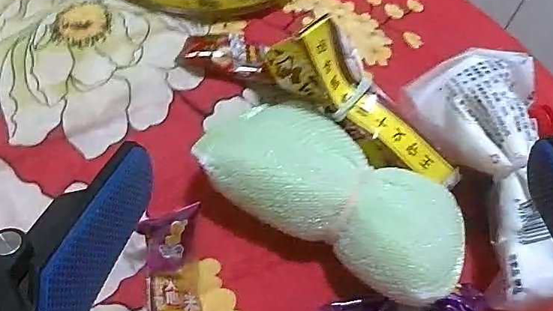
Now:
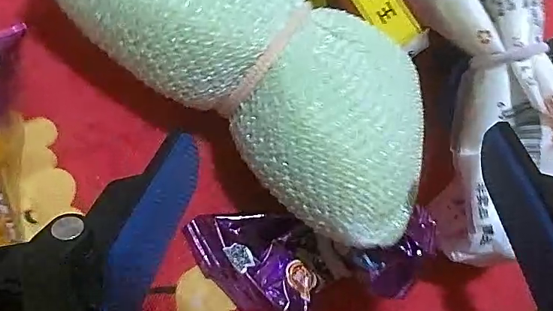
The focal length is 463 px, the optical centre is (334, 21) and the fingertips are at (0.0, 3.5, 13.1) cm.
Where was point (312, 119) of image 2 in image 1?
[382, 233]
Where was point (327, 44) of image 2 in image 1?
[387, 189]
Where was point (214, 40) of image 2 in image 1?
[318, 197]
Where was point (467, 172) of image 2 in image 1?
[502, 252]
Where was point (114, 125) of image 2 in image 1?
[257, 258]
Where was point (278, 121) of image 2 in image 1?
[363, 237]
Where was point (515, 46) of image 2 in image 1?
[517, 158]
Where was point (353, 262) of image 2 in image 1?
out of view
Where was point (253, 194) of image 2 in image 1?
[353, 286]
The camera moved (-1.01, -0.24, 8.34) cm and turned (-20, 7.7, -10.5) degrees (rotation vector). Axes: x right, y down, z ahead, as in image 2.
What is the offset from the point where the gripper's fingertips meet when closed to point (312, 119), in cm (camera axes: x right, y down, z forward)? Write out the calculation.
Same point in image 1: (382, 233)
Lens distortion: too large to triangulate
Estimated depth ≈ 11.2 cm
Right of the camera = (x - centre x) × depth / focal length = (312 - 334) × 11.2 / 463 = -0.5 cm
Down from the camera = (y - centre y) × depth / focal length = (119 - 21) × 11.2 / 463 = 2.4 cm
Offset = (right, down, depth) - fingertips = (-0.5, 2.4, 11.2) - (0.0, 3.5, 13.1) = (-0.5, -1.1, -1.9) cm
Is that point where the fingertips would close? maybe
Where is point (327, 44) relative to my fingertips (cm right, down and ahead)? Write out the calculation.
Same point in image 1: (387, 189)
Lens distortion: too large to triangulate
Estimated depth ≈ 13.5 cm
Right of the camera = (x - centre x) × depth / focal length = (327 - 334) × 13.5 / 463 = -0.2 cm
Down from the camera = (y - centre y) × depth / focal length = (44 - 21) × 13.5 / 463 = 0.7 cm
Offset = (right, down, depth) - fingertips = (-0.2, 0.7, 13.5) - (0.0, 3.5, 13.1) = (-0.2, -2.8, 0.4) cm
Is that point where the fingertips would close? no
